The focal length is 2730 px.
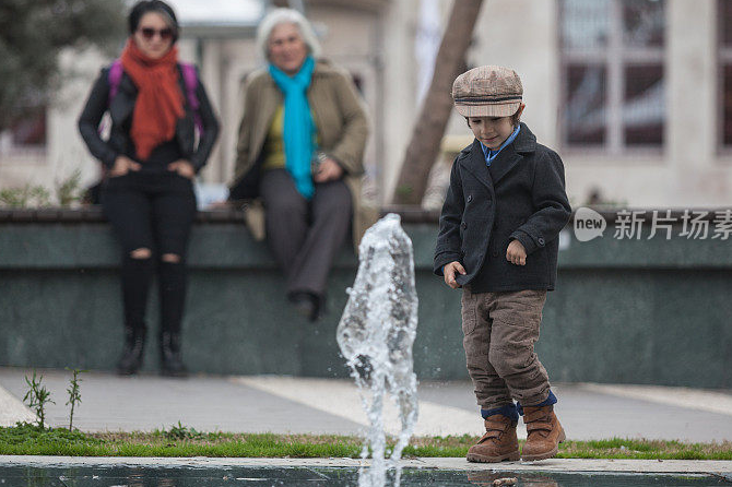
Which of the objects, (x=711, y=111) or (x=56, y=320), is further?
(x=711, y=111)

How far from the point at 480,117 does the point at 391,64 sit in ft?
95.4

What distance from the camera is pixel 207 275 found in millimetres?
16147

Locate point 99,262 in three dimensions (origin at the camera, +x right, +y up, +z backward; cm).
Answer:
(-154, -11, -1586)

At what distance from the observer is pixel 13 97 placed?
2455 cm

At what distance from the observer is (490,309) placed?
415 inches

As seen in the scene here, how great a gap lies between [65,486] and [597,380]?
730 cm

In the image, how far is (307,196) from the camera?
15.7 m

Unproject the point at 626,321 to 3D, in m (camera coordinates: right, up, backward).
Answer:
(1.51, -0.45, -15.86)

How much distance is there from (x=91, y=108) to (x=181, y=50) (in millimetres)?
23765

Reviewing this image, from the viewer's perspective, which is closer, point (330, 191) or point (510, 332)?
point (510, 332)

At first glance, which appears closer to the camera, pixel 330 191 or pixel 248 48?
pixel 330 191

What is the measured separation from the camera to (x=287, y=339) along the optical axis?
1607 centimetres

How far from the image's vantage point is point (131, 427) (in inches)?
461

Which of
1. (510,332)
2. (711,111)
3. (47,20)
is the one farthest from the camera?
(711,111)

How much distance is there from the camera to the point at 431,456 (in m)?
10.8

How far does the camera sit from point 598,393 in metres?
15.4

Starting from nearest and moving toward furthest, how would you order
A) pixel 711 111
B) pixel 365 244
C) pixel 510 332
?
pixel 510 332 < pixel 365 244 < pixel 711 111

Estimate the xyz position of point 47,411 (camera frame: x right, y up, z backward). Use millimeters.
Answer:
(-1453, -765, -12482)

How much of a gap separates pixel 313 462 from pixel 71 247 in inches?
229

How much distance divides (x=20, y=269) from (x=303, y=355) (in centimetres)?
173

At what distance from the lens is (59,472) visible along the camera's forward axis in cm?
960

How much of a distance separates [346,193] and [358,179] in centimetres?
29
